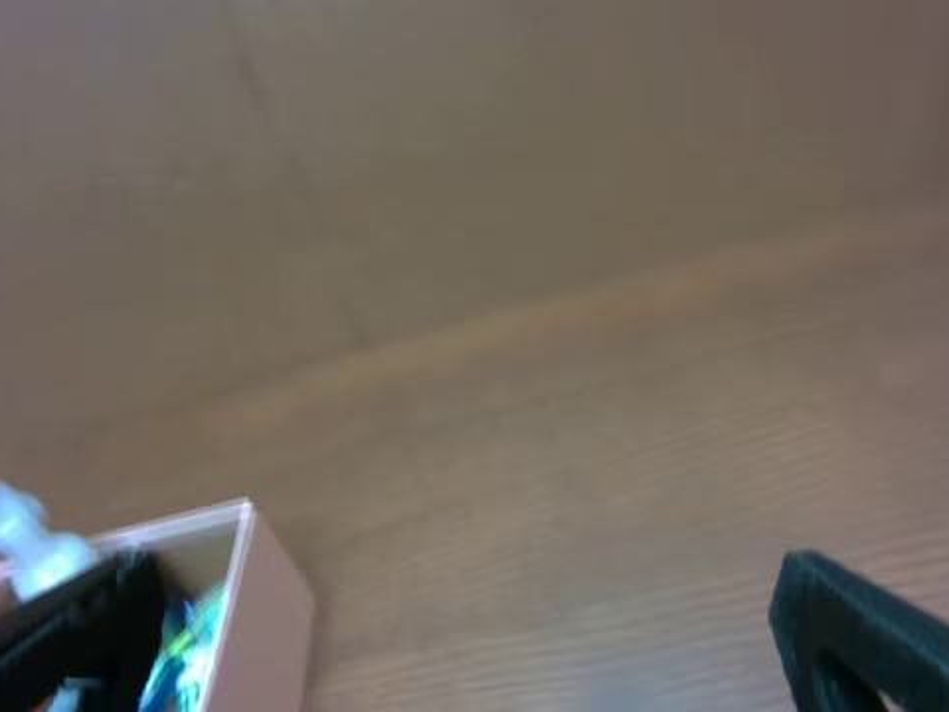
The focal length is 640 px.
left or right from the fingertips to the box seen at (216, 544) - Left.
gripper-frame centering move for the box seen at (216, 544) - Left: 0.162 meters, down: 0.219 meters.
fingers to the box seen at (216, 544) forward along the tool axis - 0.259 meters.
